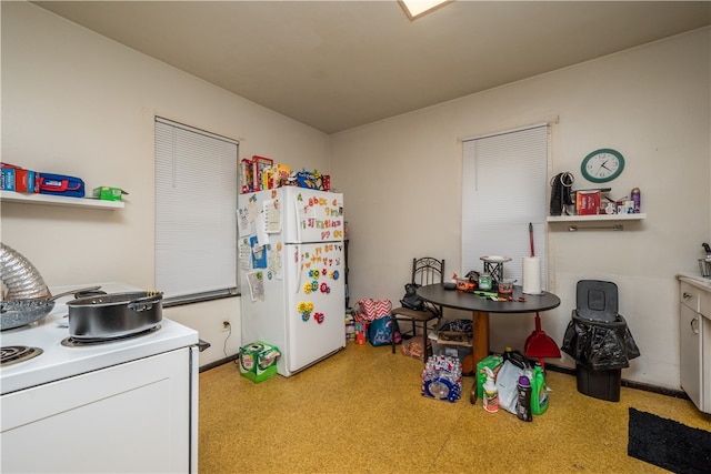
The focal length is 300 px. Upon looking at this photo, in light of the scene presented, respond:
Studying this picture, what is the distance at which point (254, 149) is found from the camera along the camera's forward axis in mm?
3332

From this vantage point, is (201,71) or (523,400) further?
(201,71)

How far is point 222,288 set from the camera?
3.04 meters

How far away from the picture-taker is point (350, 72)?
2.76 meters

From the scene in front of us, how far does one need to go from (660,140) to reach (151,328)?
11.7 ft

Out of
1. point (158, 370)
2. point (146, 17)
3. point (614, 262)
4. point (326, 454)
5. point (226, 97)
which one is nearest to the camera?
point (158, 370)

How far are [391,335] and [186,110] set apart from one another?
9.86ft

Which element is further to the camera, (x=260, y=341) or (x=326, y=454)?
(x=260, y=341)

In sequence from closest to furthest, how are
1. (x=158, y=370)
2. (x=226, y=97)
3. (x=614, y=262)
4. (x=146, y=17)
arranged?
(x=158, y=370)
(x=146, y=17)
(x=614, y=262)
(x=226, y=97)

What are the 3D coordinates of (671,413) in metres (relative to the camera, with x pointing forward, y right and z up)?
(2.10, 2.18, -1.22)

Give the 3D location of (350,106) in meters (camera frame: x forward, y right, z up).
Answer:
(3.44, -0.06, 1.48)

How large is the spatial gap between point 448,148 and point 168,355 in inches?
125

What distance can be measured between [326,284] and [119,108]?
7.29 feet

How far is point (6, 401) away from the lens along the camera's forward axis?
760 mm

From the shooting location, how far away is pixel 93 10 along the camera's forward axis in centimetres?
201

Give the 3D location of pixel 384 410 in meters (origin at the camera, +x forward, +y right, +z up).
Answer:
(2.18, 0.21, -1.24)

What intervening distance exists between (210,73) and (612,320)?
398cm

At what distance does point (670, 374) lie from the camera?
7.72ft

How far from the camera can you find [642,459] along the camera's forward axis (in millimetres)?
1680

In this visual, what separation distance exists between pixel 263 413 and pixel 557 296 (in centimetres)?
246

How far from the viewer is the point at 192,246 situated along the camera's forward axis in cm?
282

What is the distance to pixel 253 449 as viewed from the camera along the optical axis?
1.79 meters
